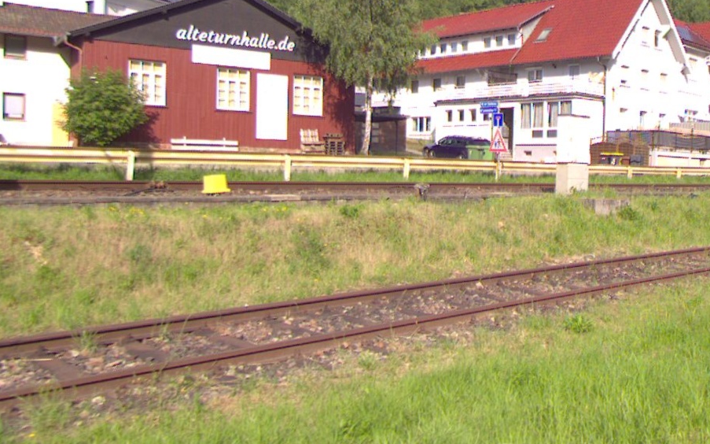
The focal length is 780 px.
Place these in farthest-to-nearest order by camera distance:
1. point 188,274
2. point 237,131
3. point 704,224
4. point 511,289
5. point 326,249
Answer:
point 237,131 > point 704,224 > point 326,249 > point 511,289 > point 188,274

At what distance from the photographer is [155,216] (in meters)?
9.97

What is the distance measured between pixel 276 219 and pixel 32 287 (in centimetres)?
341

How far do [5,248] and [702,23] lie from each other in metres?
59.1

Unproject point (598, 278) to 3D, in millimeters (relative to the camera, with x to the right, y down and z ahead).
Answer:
(3382, 763, 10558)

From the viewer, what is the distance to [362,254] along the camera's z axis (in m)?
10.7

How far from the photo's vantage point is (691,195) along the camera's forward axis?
18.2 metres

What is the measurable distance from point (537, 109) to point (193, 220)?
39.4m

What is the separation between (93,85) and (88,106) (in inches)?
40.3

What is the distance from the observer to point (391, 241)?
36.5 feet

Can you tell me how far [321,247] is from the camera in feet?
34.7

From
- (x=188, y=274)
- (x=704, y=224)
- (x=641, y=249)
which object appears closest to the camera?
(x=188, y=274)

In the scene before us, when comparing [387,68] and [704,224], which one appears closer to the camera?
[704,224]

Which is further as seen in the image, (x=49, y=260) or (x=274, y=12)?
(x=274, y=12)

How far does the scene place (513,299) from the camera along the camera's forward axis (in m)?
8.24

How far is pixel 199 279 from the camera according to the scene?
9010 mm

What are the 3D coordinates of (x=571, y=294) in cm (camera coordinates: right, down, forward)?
(251, 82, 887)

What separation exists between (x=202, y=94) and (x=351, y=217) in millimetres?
27148

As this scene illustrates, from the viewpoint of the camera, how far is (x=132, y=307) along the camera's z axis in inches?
306

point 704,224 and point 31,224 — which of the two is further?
point 704,224

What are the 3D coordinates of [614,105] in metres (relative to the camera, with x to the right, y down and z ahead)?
(15.82, -6.84, 45.77)

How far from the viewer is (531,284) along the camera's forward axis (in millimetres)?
10123

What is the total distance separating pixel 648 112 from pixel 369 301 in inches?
1745
